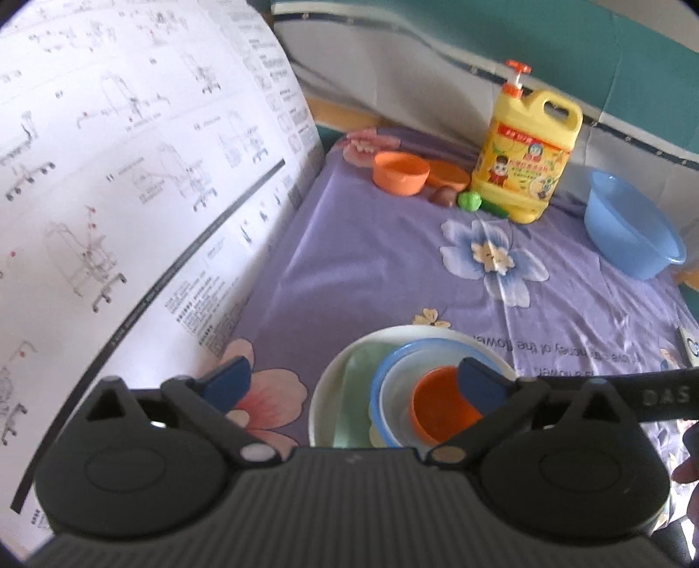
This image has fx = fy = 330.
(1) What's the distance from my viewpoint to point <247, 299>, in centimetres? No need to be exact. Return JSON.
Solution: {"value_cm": 35}
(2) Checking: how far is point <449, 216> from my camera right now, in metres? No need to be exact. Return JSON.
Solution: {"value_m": 0.47}
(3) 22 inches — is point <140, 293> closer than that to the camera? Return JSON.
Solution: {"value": true}
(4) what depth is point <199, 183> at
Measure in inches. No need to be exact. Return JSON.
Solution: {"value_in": 13}
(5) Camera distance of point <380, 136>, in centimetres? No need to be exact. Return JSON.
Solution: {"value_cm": 60}
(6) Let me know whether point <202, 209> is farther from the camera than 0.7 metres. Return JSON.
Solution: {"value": false}
